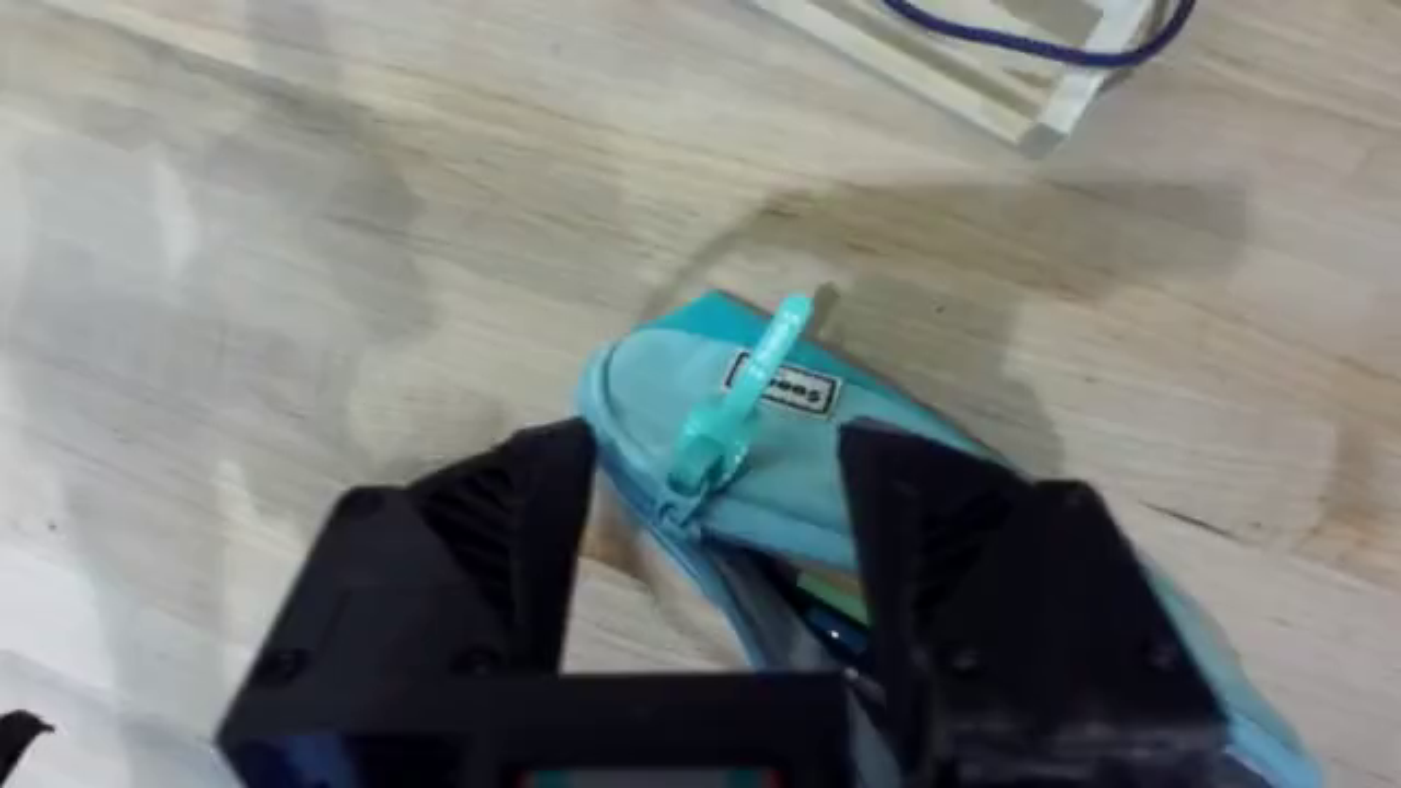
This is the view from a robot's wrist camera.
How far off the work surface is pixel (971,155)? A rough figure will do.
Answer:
About 0 cm.
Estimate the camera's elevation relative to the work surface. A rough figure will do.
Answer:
About 29 cm.
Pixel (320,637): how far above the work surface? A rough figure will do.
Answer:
About 21 cm.
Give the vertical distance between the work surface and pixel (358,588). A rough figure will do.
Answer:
About 20 cm.
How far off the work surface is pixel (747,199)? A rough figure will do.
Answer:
About 0 cm.
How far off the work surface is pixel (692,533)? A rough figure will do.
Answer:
About 10 cm.
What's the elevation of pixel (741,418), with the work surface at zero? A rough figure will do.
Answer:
About 9 cm.
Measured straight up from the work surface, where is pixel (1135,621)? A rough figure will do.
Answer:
About 20 cm.
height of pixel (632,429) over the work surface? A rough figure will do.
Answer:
About 8 cm.
